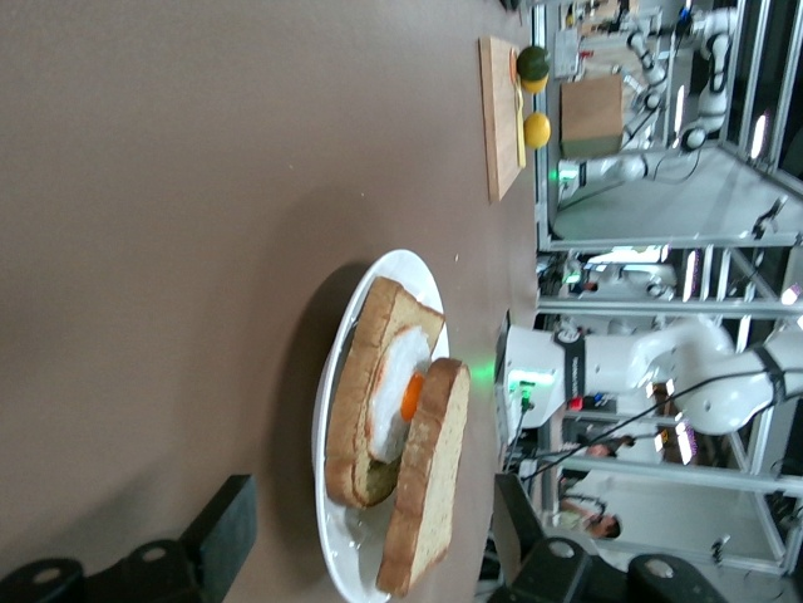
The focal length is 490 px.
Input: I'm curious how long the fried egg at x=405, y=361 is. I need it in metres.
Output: 0.085 m
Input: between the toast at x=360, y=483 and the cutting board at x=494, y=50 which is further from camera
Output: the cutting board
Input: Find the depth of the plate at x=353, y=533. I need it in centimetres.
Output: 29.6 cm
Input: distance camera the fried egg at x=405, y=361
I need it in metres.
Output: 0.307 m
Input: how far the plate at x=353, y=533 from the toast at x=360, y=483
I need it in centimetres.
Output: 3.5 cm
